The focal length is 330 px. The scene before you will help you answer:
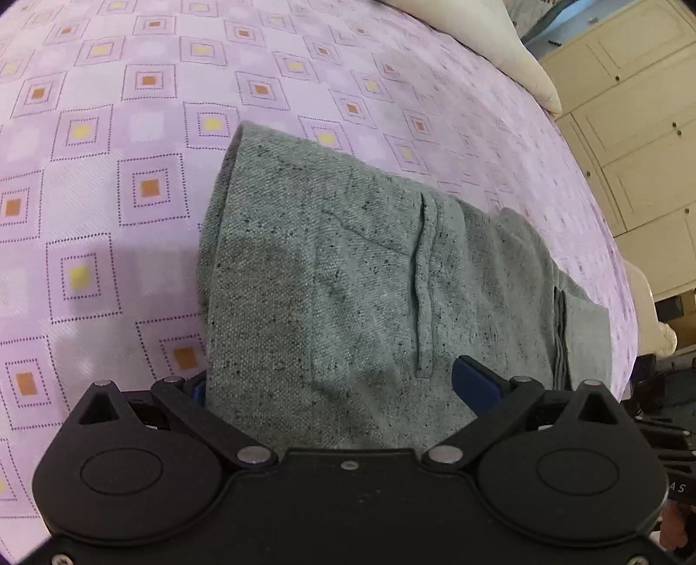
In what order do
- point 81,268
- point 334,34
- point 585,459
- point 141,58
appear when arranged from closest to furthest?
1. point 585,459
2. point 81,268
3. point 141,58
4. point 334,34

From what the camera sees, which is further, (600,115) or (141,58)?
(600,115)

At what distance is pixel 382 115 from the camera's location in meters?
0.256

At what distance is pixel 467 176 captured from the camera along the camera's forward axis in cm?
30.5

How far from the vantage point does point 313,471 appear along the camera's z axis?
0.058 meters

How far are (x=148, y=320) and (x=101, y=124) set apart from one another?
0.373 ft

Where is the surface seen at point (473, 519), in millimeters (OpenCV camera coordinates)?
(22, 40, 44)

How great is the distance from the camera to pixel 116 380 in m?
0.104

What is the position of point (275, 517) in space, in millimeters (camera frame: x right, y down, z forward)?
(-13, 39, 45)

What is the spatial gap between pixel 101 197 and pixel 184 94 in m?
0.088

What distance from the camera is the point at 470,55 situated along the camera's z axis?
0.502 m

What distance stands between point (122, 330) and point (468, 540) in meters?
0.137

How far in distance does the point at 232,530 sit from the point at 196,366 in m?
0.099

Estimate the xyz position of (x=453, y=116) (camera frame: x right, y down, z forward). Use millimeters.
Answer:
(125, -209, 336)

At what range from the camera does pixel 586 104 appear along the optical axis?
1302 millimetres

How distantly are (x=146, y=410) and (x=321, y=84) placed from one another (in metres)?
0.251

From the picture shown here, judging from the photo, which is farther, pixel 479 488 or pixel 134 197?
pixel 134 197

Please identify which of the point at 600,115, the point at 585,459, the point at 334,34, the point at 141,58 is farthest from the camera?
the point at 600,115

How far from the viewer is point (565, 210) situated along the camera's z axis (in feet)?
1.690

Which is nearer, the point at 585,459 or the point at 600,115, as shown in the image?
the point at 585,459

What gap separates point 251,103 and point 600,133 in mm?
2039

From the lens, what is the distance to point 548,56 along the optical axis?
54.62 inches

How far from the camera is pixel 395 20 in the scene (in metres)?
0.358
